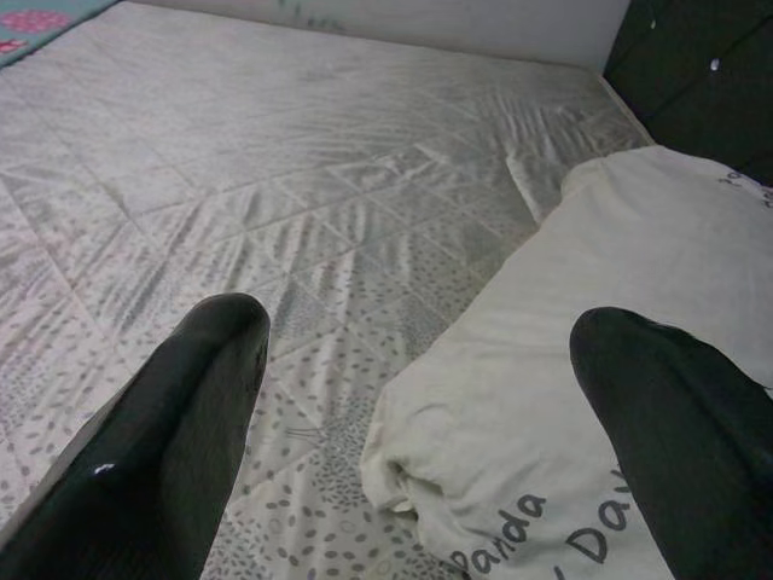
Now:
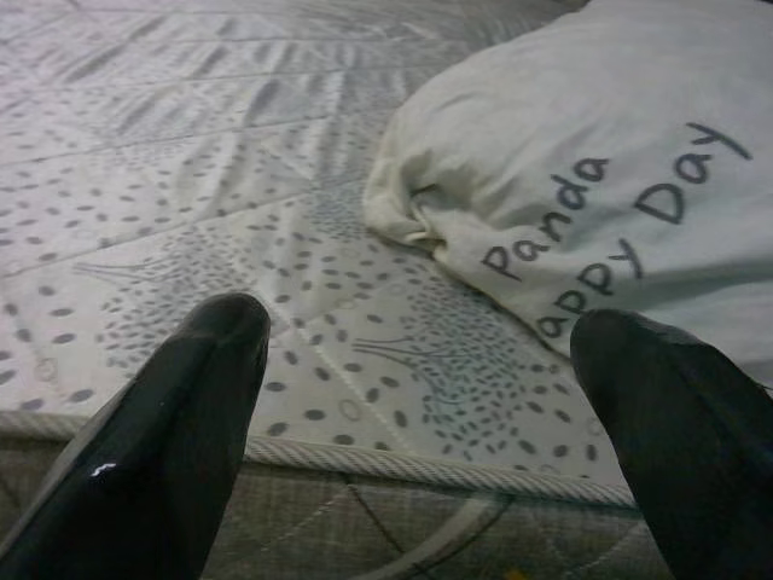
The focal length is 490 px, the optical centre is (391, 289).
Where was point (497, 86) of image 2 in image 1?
[461, 398]
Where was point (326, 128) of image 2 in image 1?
[335, 349]
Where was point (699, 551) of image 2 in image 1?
on the gripper
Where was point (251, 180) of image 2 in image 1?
[270, 440]
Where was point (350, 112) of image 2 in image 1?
[357, 318]
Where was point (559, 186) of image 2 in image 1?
[505, 522]
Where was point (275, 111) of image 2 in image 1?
[292, 332]
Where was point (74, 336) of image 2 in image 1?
out of view
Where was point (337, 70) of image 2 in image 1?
[348, 250]
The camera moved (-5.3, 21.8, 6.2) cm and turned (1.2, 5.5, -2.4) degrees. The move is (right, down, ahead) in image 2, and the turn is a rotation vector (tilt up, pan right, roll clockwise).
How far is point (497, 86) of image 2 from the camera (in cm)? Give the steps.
In image 1: (461, 398)
Lens distortion: small
Without the rotation = (461, 398) rotated by (-1.2, -5.5, 2.4) degrees = (409, 410)
Parallax in y = 410 − 86 = 324 px
Pixels from centre = 410 − 289 = 121 px
Depth = (focal length × move down − pixels from centre × move ahead) / parallax = (490 × 21.8 − 121 × 6.2) / 324 = (10682 − 750.2) / 324 = 9931.8 / 324 = 30.7 cm
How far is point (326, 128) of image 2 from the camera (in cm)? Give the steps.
In image 1: (335, 349)
Lens distortion: small
Without the rotation = (335, 349) rotated by (-1.2, -5.5, 2.4) degrees = (284, 357)
Parallax in y = 357 − 128 = 229 px
Pixels from centre = 357 − 289 = 68 px
Depth = (focal length × move down − pixels from centre × move ahead) / parallax = (490 × 21.8 − 68 × 6.2) / 229 = (10682 − 421.6) / 229 = 10260.4 / 229 = 44.8 cm
